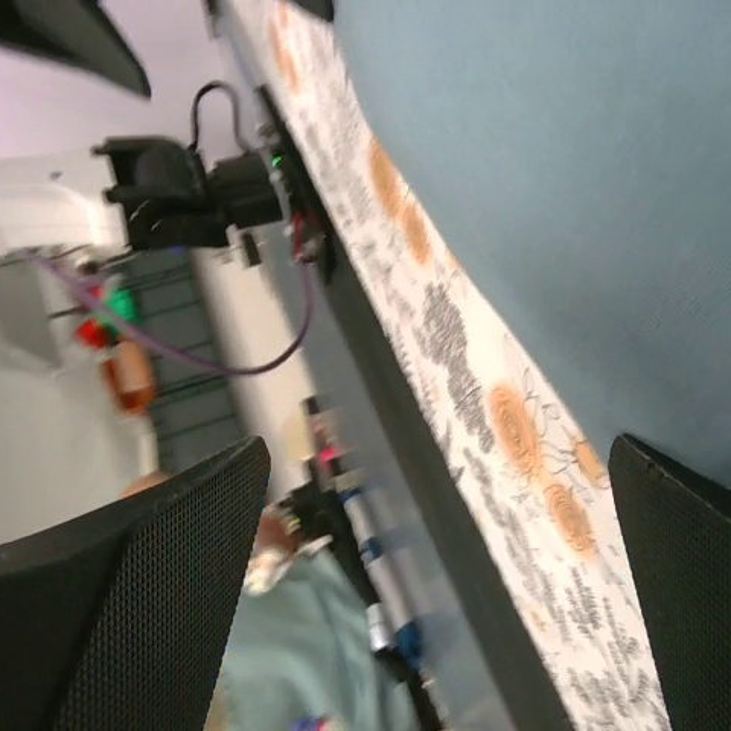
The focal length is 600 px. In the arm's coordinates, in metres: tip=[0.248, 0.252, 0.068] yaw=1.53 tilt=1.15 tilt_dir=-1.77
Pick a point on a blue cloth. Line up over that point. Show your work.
Blue cloth: pixel (678, 189)
Where the gripper would land: (621, 385)
Gap right in the image: about 0.015 m
Gap up in the image: about 0.067 m
Image right, in the arm's axes = (cos(yaw), sin(yaw)) = (cos(1.53), sin(1.53)) = (0.041, 0.999)
Image up, in the arm's axes = (-sin(yaw), cos(yaw)) = (-0.999, 0.041)
Move = gap right * image right + gap up * image up = 0.015 * (0.041, 0.999) + 0.067 * (-0.999, 0.041) = (-0.066, 0.018) m
Target = tip + move = (0.248, 0.252) + (-0.066, 0.018) = (0.182, 0.270) m
Length of the move = sqrt((-0.066)^2 + 0.018^2) = 0.068 m
Lined up already (within 0.02 m)? 0.068 >= 0.02, so no
